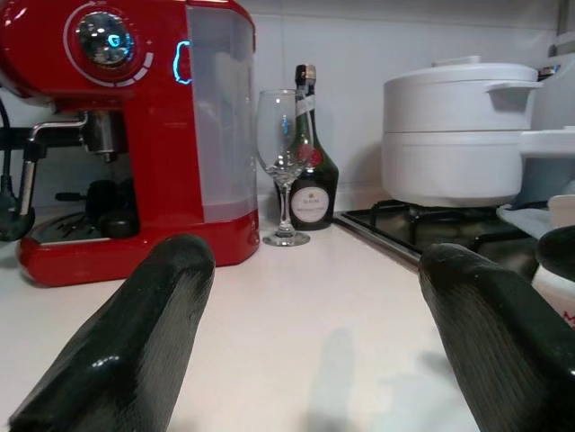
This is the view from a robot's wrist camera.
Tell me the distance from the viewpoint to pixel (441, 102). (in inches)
Approximately 17.4 inches.
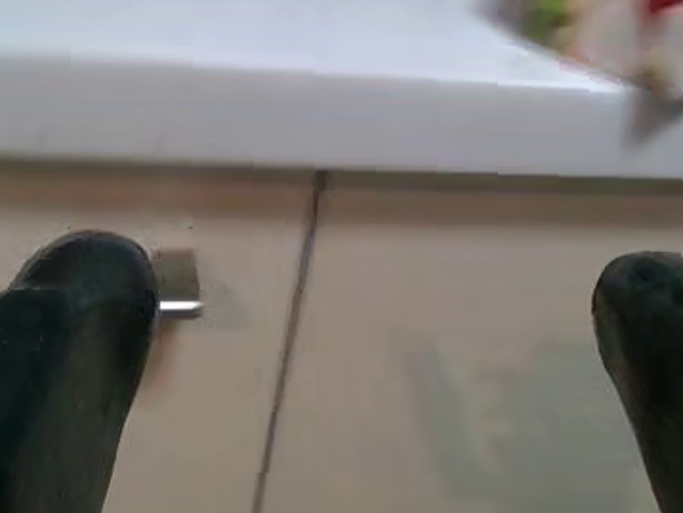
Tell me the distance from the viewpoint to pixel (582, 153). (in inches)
Approximately 9.7 inches.
